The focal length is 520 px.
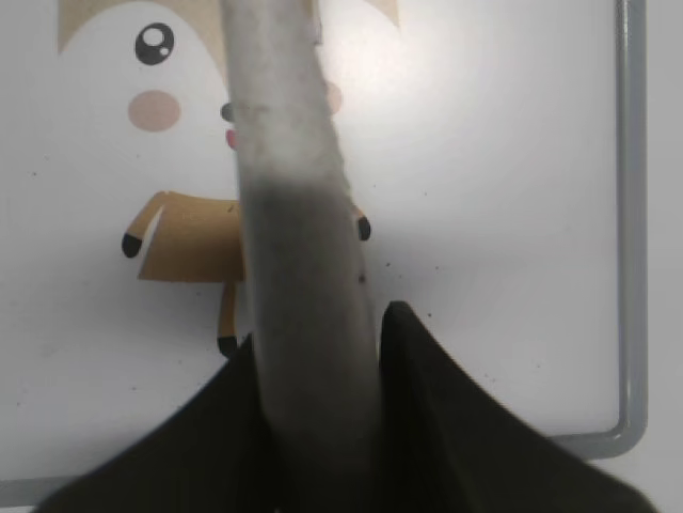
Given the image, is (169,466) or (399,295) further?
(399,295)

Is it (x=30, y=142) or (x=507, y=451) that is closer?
(x=507, y=451)

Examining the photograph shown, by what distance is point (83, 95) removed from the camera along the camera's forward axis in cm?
14.2

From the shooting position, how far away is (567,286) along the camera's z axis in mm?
152

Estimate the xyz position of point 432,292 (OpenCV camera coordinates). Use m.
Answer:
(0.026, 0.016, 0.151)

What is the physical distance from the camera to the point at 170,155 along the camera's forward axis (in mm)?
144

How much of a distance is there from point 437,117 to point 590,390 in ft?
0.304

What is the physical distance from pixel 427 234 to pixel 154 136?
0.264 feet

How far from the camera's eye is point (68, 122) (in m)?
0.143

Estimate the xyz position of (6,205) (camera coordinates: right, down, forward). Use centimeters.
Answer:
(-9.3, -0.9, 14.6)

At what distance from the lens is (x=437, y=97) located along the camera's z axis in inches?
5.68

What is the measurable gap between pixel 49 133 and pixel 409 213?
10.1 cm

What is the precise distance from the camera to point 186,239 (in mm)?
147

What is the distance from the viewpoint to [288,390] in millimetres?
80

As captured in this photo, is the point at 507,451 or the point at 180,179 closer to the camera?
the point at 507,451

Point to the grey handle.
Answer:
(294,214)

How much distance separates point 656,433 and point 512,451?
12.5cm

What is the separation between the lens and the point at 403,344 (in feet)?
0.319
